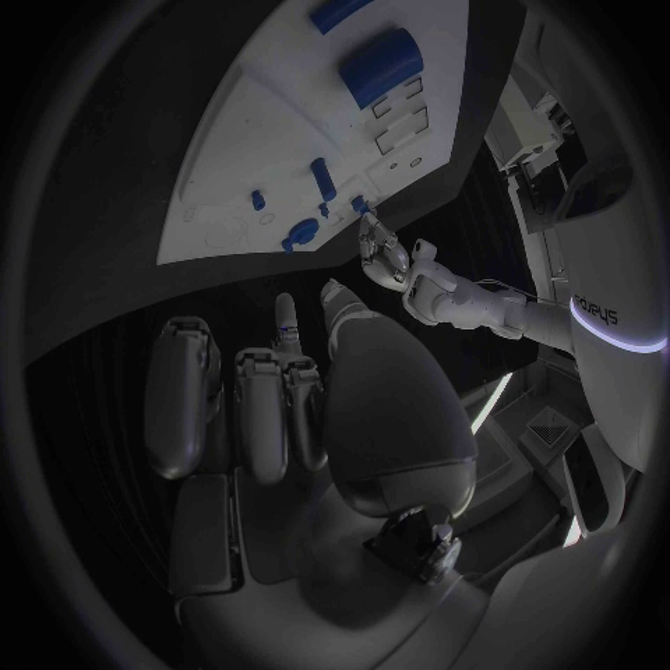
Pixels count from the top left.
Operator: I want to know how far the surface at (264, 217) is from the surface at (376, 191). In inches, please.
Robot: My estimate is 8.6 in.
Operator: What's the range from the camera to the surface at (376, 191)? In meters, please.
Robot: Around 0.323 m.
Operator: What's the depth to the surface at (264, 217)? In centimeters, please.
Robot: Approximately 24.7 cm.
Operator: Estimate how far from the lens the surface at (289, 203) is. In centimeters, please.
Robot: That's 24.8 cm.
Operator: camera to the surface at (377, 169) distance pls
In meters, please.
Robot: Around 0.245 m.
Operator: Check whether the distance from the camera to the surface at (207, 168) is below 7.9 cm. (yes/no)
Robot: No
